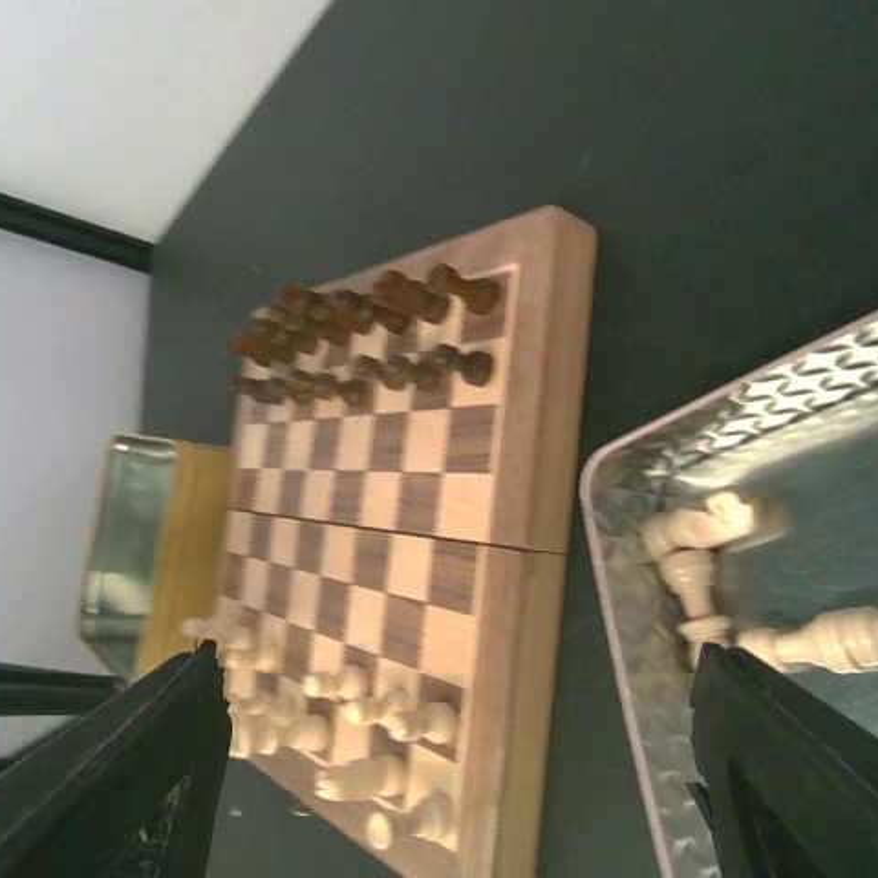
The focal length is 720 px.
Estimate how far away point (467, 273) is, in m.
0.334
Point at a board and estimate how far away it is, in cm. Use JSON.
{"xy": [396, 544], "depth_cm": 33.9}
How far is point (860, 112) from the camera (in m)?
0.229
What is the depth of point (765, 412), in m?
0.219
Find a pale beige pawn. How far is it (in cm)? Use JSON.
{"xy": [428, 822], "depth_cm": 27.8}
